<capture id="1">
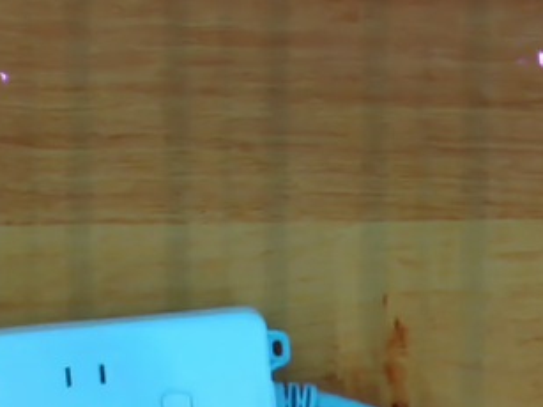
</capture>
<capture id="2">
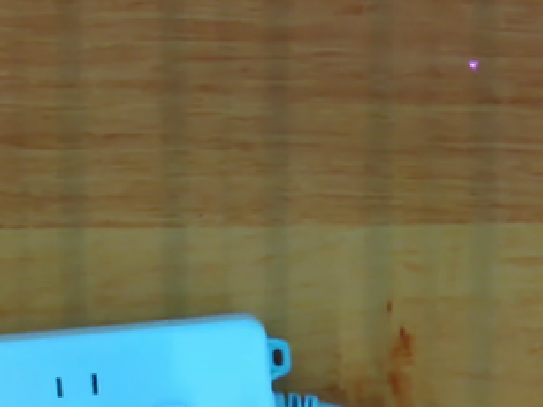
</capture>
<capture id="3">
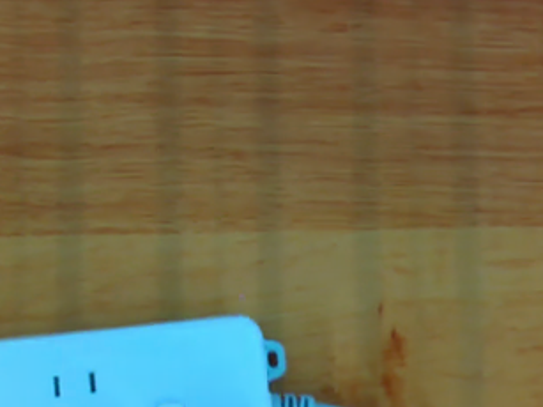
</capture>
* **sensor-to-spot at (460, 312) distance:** 0.325 m.
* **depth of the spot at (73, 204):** 0.315 m.
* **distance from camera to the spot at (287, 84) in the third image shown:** 0.330 m.
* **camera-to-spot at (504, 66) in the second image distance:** 0.320 m.
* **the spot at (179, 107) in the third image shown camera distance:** 0.325 m.
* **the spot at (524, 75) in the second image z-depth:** 0.321 m.
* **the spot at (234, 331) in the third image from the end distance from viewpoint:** 0.298 m.
